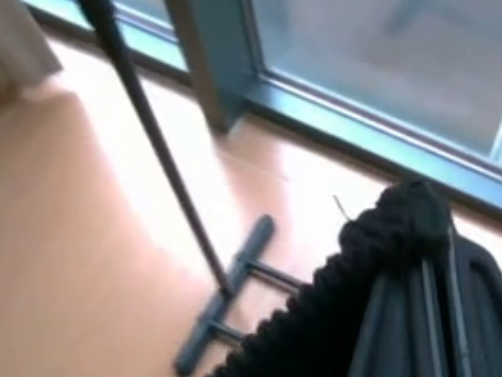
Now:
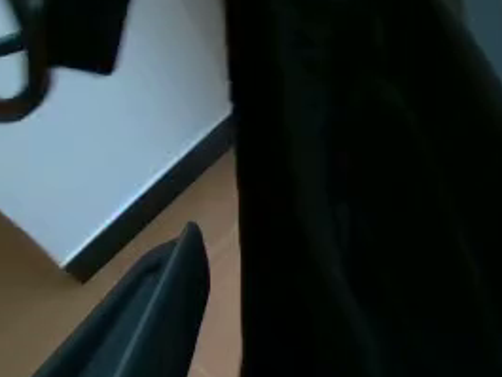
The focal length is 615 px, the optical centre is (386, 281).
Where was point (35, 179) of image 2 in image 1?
out of view
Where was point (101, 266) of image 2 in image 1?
out of view
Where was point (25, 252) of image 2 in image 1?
out of view
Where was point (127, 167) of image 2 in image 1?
out of view
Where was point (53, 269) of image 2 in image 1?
out of view
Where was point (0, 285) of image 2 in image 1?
out of view
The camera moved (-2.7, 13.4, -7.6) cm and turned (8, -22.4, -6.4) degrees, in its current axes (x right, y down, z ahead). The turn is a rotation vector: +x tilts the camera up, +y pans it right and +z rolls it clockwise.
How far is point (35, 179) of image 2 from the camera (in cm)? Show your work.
Same point in image 1: out of view, so can't triangulate
Depth ~ 142.9 cm
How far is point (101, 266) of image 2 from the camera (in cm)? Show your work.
Same point in image 1: out of view, so can't triangulate
Depth ~ 173.5 cm
